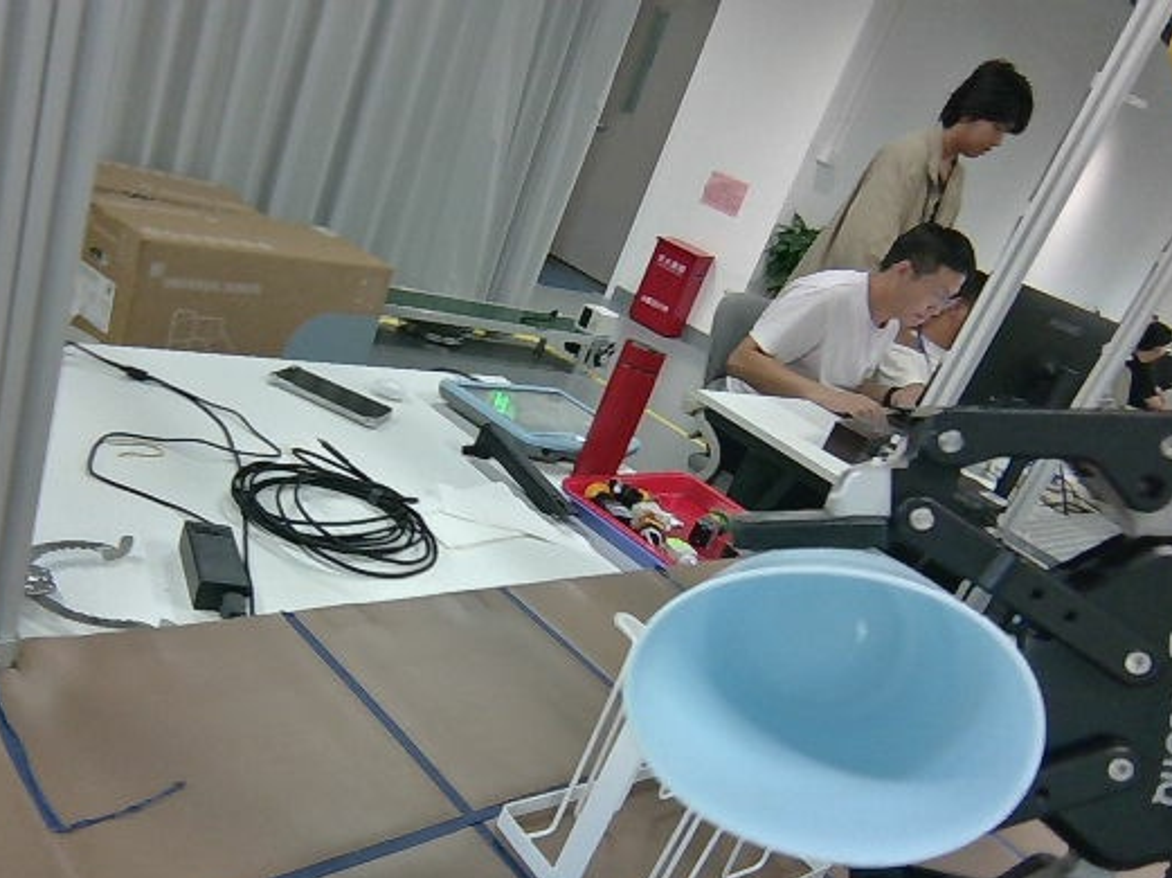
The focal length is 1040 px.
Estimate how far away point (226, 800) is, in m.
0.621
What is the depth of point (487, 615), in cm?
92.8
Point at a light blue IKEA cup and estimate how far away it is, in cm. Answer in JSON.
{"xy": [822, 703], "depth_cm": 26.4}
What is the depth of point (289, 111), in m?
3.800
